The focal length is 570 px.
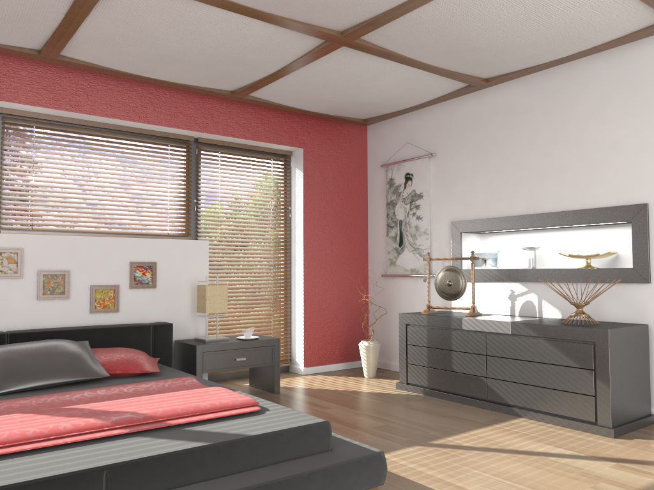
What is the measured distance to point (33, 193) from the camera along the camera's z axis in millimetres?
4089

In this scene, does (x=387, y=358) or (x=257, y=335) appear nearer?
(x=257, y=335)

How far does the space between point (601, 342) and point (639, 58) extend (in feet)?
6.17

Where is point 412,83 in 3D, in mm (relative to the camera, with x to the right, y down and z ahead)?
(636, -1208, 4226)

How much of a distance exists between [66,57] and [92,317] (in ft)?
5.86

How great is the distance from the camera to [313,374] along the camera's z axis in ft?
17.1

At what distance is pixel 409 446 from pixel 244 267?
2.52 metres

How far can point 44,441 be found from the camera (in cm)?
204

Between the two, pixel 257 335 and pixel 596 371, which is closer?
pixel 596 371

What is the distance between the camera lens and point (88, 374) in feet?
10.5

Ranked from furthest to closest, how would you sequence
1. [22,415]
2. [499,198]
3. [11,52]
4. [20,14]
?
[499,198] > [11,52] > [20,14] > [22,415]

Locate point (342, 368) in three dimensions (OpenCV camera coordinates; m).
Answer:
(0.14, 1.19, 5.46)

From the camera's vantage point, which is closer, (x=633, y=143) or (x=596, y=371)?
(x=596, y=371)

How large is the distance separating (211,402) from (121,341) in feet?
5.55

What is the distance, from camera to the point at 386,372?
5315 millimetres

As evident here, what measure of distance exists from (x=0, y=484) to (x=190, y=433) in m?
0.69

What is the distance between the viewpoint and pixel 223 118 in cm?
482

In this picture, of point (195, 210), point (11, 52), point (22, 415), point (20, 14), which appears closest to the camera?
point (22, 415)

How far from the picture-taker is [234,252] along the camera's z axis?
5026mm

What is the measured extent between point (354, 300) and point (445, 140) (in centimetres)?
178

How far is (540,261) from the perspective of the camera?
14.7 feet

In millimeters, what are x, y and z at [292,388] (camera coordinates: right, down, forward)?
(-282, 1163, 4593)

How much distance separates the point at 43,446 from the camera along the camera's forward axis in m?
1.99
